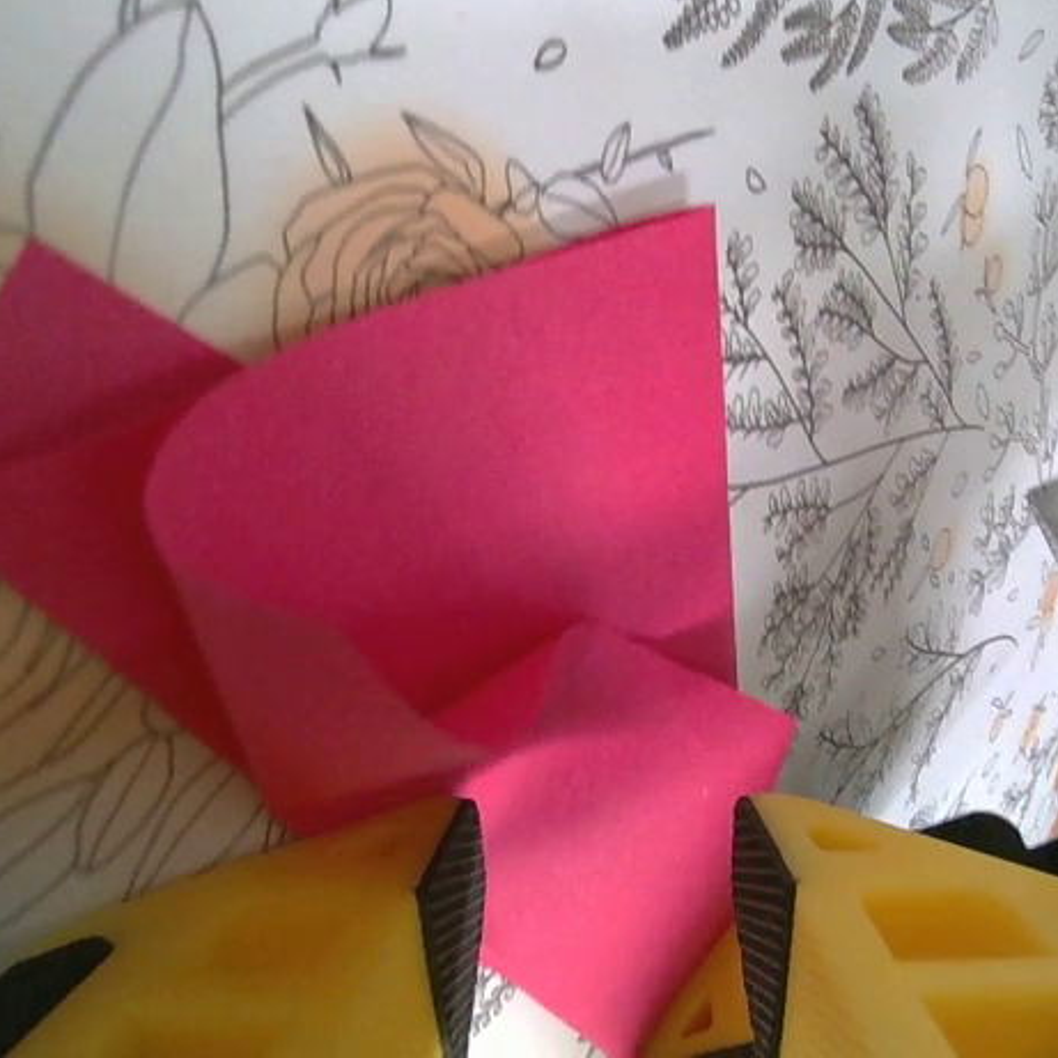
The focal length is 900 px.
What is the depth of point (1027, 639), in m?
0.247
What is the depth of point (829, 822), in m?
0.081
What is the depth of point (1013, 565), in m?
0.222
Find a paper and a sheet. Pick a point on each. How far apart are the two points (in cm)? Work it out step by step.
Paper: pixel (338, 547), depth ≈ 7.7 cm
Sheet: pixel (1001, 180), depth ≈ 16.3 cm
Offset in the image plane ≈ 11.7 cm
Depth offset = 16.3 - 7.7 = 8.6 cm
Total distance = √(offset in the image plane² + depth offset²) = √(11.7² + 8.6²) = 14.5 cm
